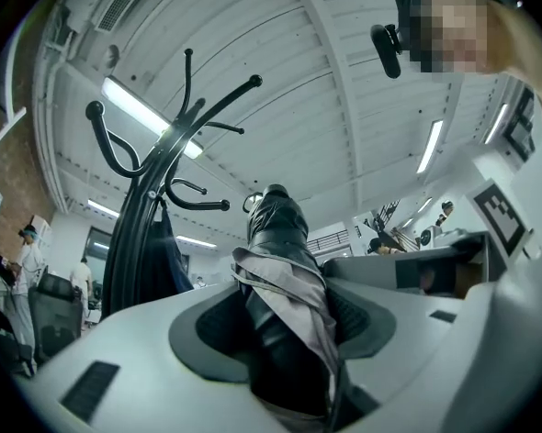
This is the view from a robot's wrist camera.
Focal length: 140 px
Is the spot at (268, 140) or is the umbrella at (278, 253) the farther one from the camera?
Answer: From the camera's viewpoint, the farther of the spot at (268, 140) and the umbrella at (278, 253) is the spot at (268, 140).
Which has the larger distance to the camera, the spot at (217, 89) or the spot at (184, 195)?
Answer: When the spot at (217, 89) and the spot at (184, 195) are compared by camera distance, the farther is the spot at (184, 195).
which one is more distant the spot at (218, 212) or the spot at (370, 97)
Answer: Of the spot at (218, 212) and the spot at (370, 97), the one with the larger depth is the spot at (218, 212).
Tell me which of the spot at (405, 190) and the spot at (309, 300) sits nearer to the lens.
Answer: Between the spot at (405, 190) and the spot at (309, 300), the one closer to the camera is the spot at (309, 300).
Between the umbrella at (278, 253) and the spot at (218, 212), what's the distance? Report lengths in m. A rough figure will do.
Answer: Straight-line distance, the umbrella at (278, 253) to the spot at (218, 212): 3.2 metres.
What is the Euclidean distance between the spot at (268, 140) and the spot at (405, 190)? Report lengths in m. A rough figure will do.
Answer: From the spot at (268, 140) to the spot at (405, 190) it is 3.7 metres.
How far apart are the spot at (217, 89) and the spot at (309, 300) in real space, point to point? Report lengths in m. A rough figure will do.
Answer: The estimated distance from the spot at (309, 300) to the spot at (217, 89) is 1.7 metres.
